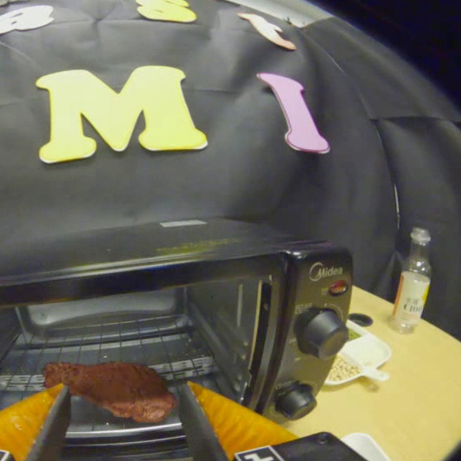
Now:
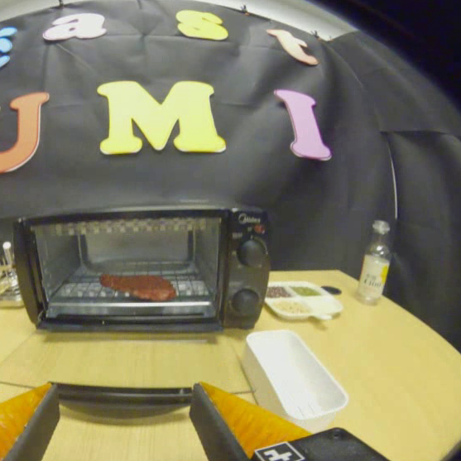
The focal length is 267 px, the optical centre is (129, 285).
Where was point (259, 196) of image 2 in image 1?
[256, 205]
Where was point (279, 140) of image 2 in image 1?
[270, 131]
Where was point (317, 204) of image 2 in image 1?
[320, 208]
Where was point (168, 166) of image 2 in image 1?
[134, 173]
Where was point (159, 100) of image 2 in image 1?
[116, 89]
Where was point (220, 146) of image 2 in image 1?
[200, 142]
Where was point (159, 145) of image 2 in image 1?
[119, 145]
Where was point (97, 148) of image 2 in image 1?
[36, 156]
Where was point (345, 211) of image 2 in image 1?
[348, 213]
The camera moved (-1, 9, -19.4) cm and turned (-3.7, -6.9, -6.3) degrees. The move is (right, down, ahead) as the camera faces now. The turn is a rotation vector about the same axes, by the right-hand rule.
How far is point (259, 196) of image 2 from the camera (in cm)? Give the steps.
In image 1: (256, 205)
Lens distortion: too large to triangulate
Depth ≈ 66.6 cm
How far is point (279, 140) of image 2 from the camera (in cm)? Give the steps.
In image 1: (270, 131)
Lens distortion: too large to triangulate
Depth ≈ 59.7 cm
